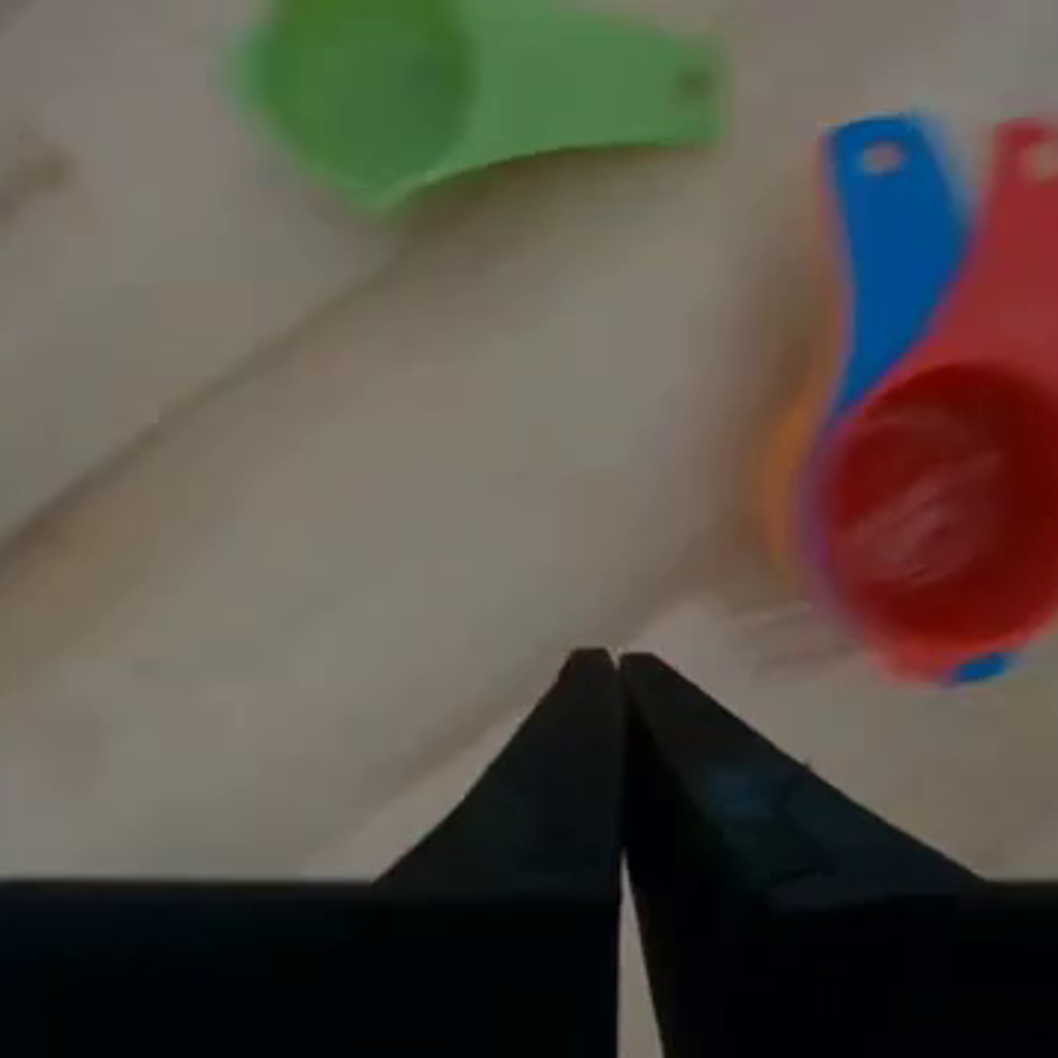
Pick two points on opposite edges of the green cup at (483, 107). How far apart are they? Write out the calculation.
Actual span ≈ 13.1 cm
Edges: (248, 107), (718, 107)
Apparent span = 718 - 248 = 470 px
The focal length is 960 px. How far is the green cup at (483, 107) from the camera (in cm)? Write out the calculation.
Depth = focal length * actual span / apparent span = 960 * 13.1 / 470 = 26.8 cm
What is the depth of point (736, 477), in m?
0.298
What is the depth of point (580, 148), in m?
0.279
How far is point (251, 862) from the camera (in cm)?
31.0
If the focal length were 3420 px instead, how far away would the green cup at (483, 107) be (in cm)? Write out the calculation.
Depth = focal length * actual span / apparent span = 3420 * 13.1 / 470 = 95.3 cm
